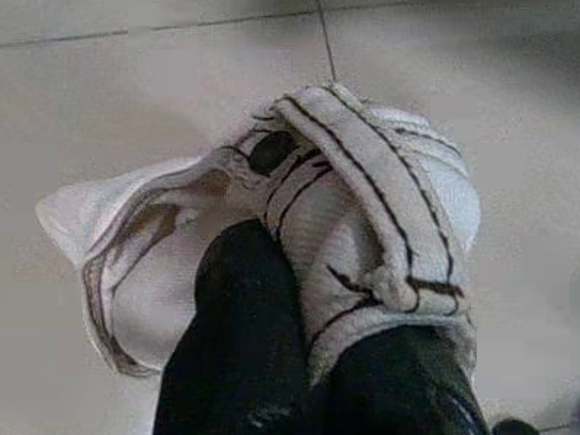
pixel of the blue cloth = not in view
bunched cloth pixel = x=359, y=213
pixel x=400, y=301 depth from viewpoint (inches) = 2.4
